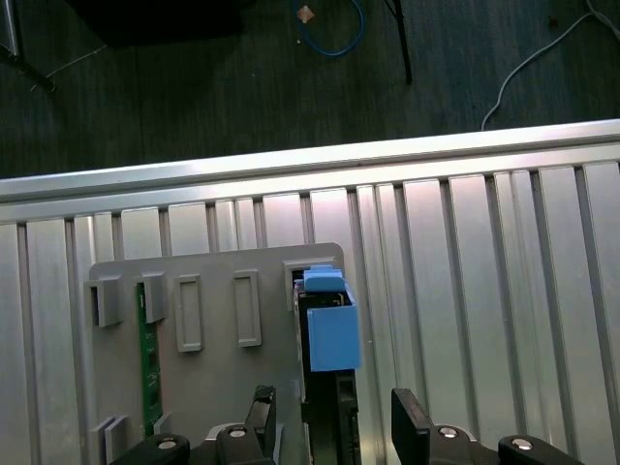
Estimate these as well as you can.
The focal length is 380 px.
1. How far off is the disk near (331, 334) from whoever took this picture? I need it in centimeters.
~15.5 centimeters
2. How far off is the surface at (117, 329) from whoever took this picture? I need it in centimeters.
~29.9 centimeters
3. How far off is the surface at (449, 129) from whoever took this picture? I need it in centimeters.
~116.4 centimeters
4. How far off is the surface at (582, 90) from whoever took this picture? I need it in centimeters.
~118.4 centimeters
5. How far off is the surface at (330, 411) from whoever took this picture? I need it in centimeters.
~15.9 centimeters
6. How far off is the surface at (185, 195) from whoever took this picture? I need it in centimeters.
~31.4 centimeters
